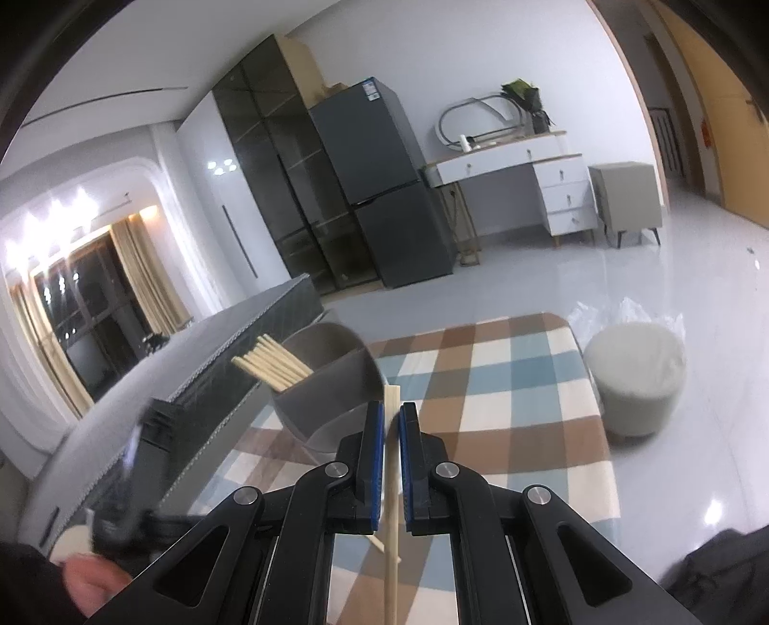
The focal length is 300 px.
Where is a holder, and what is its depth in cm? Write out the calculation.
Location: (328, 385)
Edges: (281, 422), (366, 346)
Span in the image = √((366 − 281)² + (422 − 346)²) = 114 px
True span ≈ 11.2 cm
Depth = focal length × true span / span in the image = 300 × 11.2 / 114 = 29.5 cm
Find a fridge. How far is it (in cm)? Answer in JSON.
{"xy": [379, 187], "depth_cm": 167.4}
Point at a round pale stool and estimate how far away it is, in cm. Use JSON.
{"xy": [634, 381], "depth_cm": 43.8}
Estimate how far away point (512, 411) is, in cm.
33.1
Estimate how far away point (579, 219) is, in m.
1.463
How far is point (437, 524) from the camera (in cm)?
6.6
